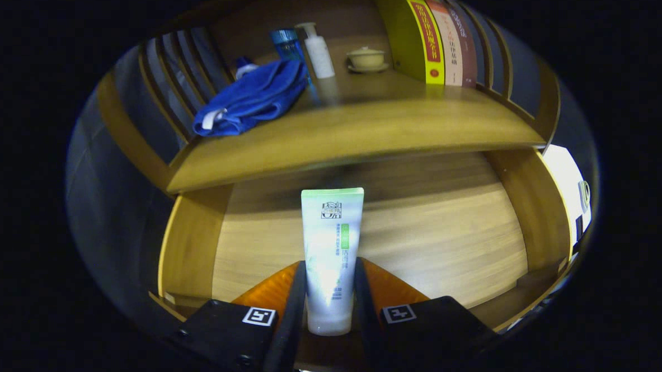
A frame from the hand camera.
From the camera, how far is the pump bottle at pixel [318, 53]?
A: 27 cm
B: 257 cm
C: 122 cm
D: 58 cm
A
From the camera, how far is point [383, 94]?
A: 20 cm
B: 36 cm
A
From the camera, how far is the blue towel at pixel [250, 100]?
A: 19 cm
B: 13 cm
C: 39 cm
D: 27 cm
A
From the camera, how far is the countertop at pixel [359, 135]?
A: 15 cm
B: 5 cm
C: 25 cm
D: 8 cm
A
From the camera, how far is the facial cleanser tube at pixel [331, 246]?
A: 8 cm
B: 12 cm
B
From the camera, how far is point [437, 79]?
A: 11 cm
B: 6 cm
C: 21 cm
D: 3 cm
C
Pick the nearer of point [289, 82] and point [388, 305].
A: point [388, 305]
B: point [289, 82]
A
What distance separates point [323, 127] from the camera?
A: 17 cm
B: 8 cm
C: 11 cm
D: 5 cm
A
